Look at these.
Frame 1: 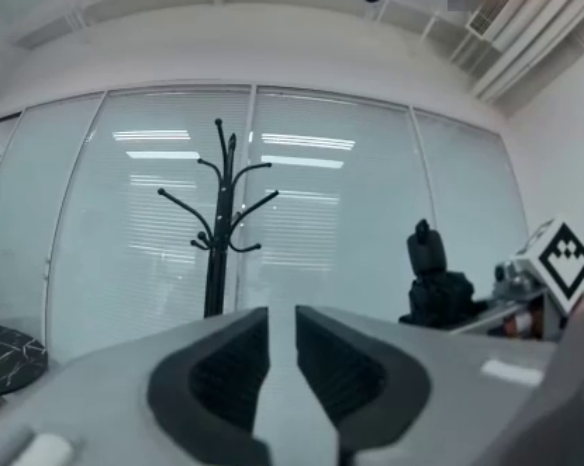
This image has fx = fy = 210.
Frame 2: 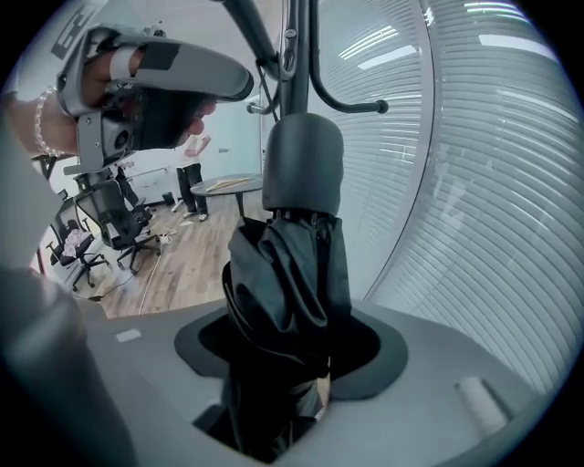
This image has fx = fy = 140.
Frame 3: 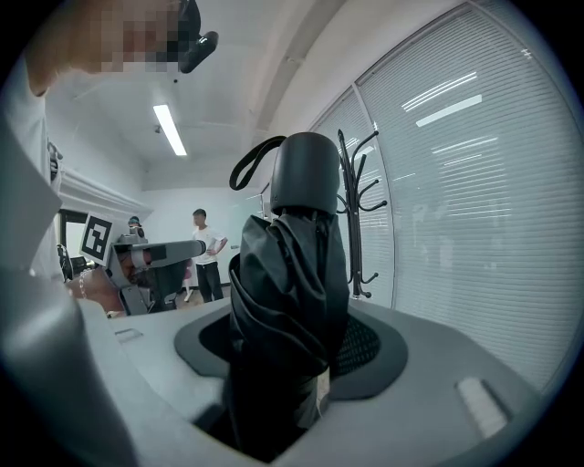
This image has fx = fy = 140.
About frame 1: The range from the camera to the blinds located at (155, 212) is 928 mm.
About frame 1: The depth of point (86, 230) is 851 mm.
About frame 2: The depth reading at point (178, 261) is 1274 mm.
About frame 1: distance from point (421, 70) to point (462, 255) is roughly 1549 mm
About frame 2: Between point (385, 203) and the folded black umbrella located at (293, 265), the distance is 385 mm.
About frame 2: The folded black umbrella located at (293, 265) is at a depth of 71 mm.
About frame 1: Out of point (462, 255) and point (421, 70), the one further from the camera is point (421, 70).
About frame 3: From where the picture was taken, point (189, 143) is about 2254 mm away.
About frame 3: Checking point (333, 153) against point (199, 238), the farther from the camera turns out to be point (199, 238).
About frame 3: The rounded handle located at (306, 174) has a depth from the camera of 89 mm.
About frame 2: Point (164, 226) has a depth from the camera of 1884 mm.
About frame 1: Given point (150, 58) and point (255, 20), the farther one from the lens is point (255, 20).
